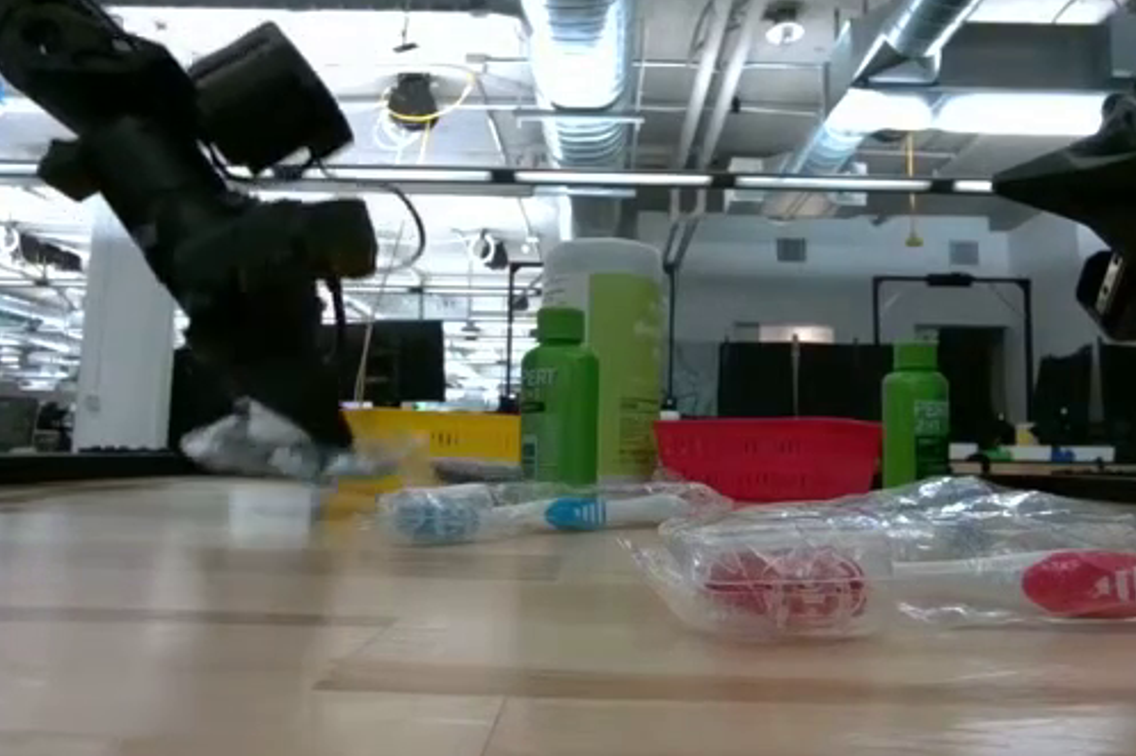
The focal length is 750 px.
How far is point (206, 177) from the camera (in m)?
0.398
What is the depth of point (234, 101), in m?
0.394
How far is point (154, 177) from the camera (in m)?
0.384
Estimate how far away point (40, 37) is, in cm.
37.4
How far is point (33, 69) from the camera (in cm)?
37.6
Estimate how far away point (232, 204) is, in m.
0.397
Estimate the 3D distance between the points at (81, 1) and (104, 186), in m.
0.095
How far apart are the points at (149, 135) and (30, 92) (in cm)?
5.9
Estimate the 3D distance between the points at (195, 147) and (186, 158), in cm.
1.5
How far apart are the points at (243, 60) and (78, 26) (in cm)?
7.6
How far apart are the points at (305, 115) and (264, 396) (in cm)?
15.6
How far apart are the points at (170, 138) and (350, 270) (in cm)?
11.4
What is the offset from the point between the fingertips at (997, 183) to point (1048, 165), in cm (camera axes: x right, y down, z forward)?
2.1, -0.7, -1.1
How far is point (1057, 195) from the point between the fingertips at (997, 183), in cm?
2.9
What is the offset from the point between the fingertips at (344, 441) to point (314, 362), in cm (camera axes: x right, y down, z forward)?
-1.3, -4.3, -0.9
